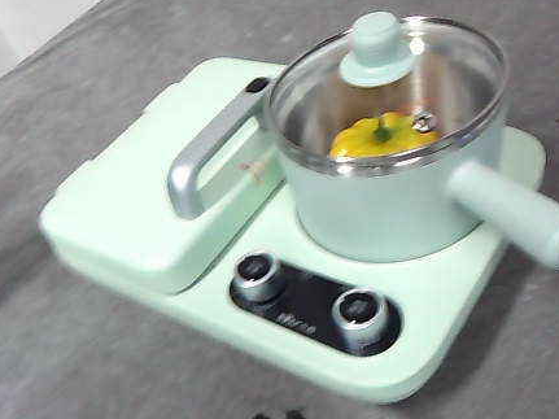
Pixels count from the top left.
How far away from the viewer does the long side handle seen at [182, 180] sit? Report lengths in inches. 16.7 inches
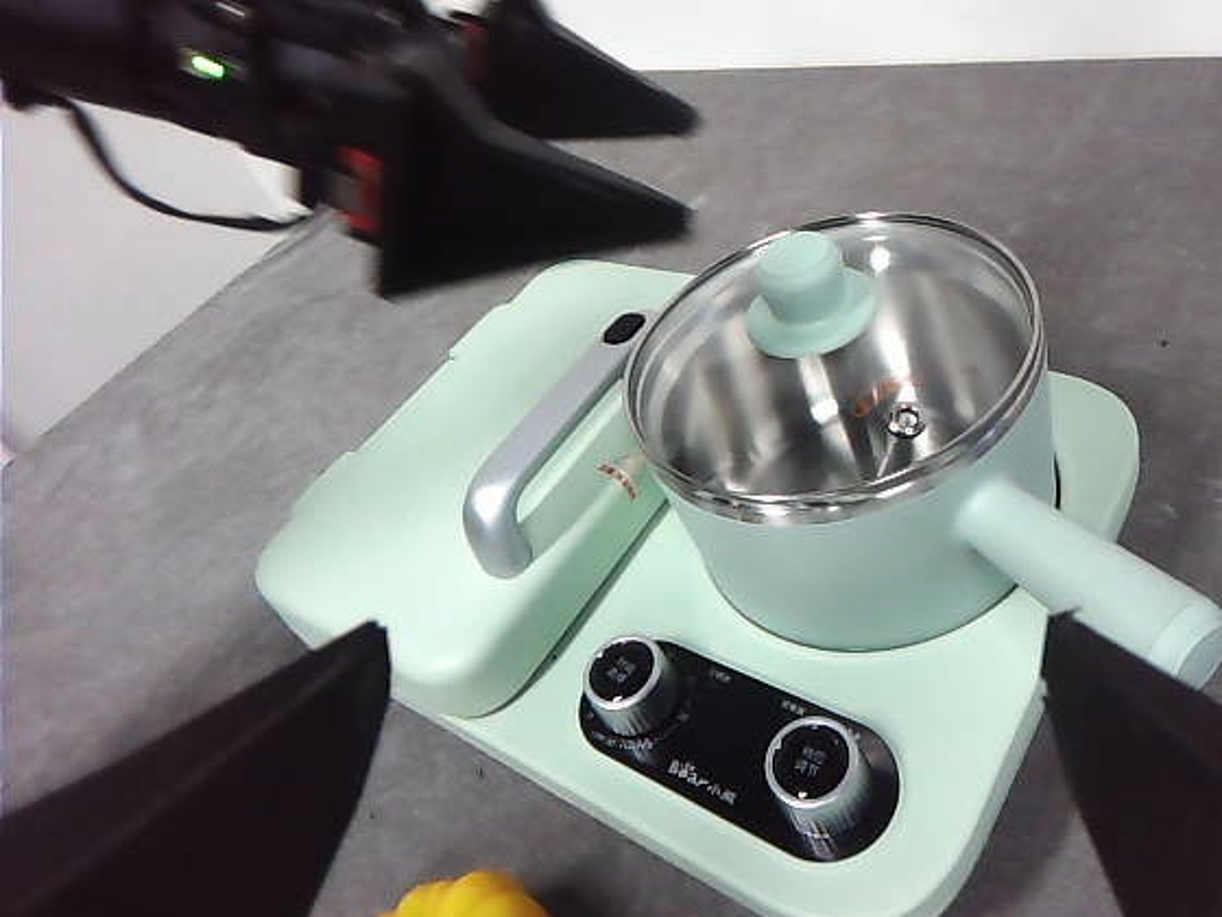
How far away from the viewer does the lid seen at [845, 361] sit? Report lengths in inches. 13.8 inches
